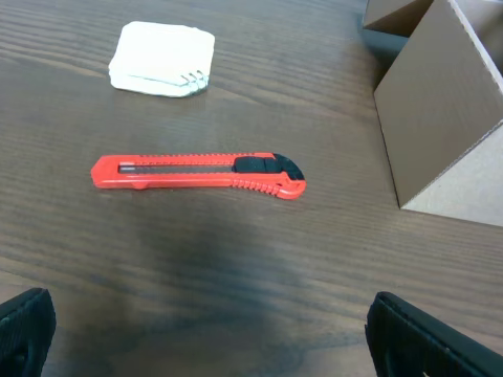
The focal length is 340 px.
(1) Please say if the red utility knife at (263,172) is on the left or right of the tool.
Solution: right
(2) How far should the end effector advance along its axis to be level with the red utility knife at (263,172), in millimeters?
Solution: 151
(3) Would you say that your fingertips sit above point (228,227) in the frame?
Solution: no
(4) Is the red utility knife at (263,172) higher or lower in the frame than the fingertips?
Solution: higher
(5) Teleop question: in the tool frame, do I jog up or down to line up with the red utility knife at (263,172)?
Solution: down
